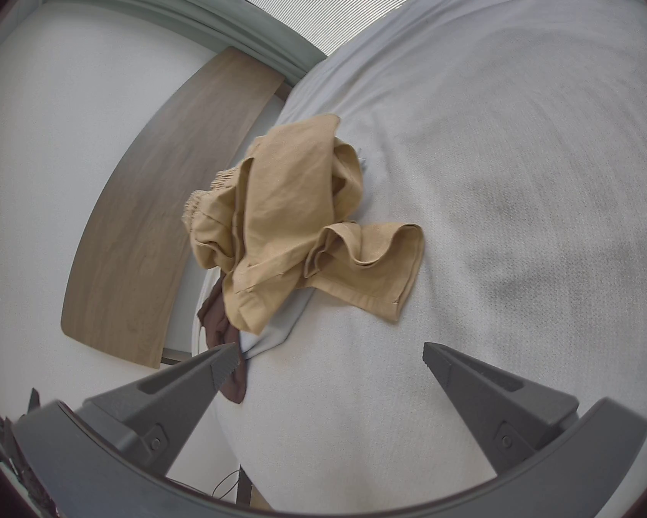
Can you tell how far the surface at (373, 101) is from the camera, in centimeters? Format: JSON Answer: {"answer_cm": 24.5}
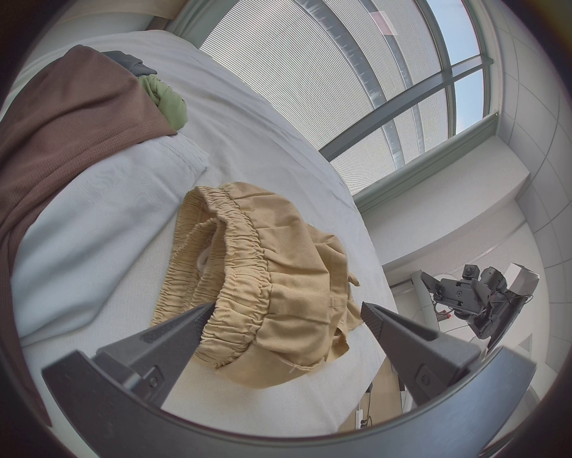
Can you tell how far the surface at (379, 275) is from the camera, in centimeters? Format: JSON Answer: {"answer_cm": 80.7}
